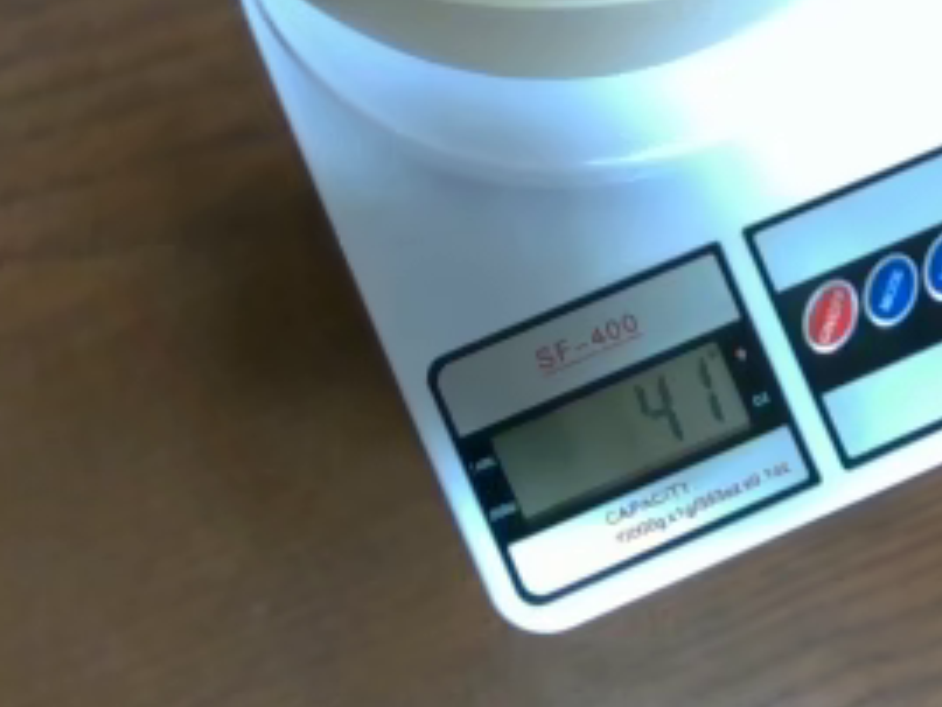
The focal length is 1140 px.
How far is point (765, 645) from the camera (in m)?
0.252
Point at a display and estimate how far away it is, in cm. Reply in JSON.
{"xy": [653, 414], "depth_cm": 24.1}
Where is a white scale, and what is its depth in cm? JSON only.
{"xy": [740, 274], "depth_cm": 24.4}
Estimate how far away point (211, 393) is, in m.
0.258
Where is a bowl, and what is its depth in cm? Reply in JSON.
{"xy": [481, 19], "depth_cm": 16.7}
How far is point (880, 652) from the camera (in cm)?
25.2
